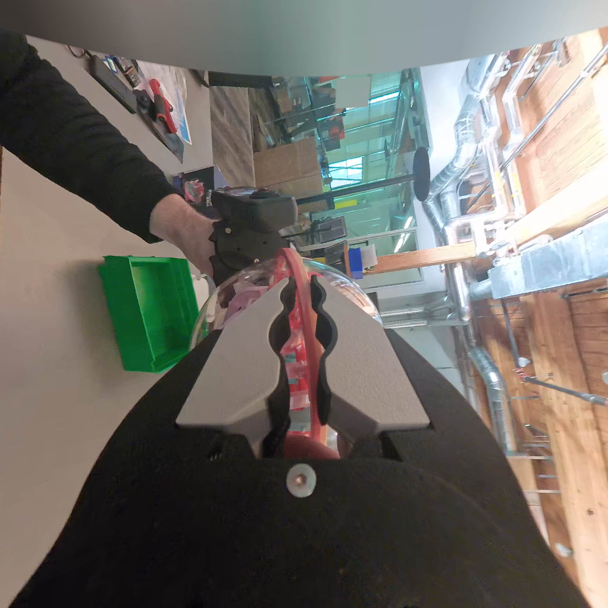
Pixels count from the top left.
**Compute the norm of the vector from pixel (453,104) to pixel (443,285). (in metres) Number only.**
2.44

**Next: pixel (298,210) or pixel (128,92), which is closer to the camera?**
pixel (128,92)

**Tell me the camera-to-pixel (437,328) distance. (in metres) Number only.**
4.67

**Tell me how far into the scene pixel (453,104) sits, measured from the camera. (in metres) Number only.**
3.16

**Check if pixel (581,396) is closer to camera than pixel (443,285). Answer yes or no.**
yes

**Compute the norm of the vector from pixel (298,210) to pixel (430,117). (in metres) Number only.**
2.05

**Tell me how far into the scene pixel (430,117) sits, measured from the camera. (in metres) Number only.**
3.22

